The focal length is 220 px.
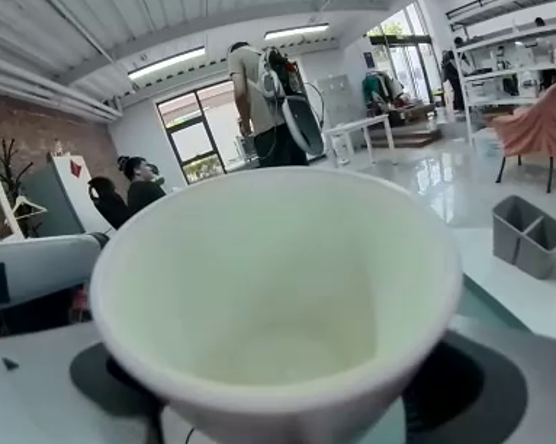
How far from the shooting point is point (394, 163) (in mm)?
2923

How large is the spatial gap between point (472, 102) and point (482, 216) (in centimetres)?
196.0

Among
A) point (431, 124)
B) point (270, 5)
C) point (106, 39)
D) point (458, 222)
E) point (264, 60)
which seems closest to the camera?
point (264, 60)

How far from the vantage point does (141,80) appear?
3.247 metres

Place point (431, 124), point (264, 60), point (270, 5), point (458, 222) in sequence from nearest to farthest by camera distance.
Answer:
point (264, 60) → point (458, 222) → point (270, 5) → point (431, 124)

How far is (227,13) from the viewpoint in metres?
2.227

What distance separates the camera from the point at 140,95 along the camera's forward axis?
3622 mm

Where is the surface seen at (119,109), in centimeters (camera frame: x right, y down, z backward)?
(-322.8, -221.6, -354.9)

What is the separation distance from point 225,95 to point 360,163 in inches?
121.54

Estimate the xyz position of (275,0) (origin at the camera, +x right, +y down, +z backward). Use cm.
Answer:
(-5.0, -313.6, -225.1)

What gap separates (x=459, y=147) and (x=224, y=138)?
429.5cm

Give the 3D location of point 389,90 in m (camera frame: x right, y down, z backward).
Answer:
(2.757, -3.182, -4.484)

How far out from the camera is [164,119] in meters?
3.999

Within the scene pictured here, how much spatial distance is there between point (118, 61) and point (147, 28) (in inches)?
23.84

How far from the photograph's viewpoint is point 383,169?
2879 millimetres

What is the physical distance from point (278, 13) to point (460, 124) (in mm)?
3377

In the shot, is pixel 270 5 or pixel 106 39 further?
pixel 270 5

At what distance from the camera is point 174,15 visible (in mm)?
1913

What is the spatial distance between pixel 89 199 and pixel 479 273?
2647mm

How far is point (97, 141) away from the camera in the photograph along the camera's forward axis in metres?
3.197

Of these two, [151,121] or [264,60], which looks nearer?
[264,60]

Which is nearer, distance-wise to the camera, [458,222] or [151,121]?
[458,222]

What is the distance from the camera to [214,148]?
4445 mm
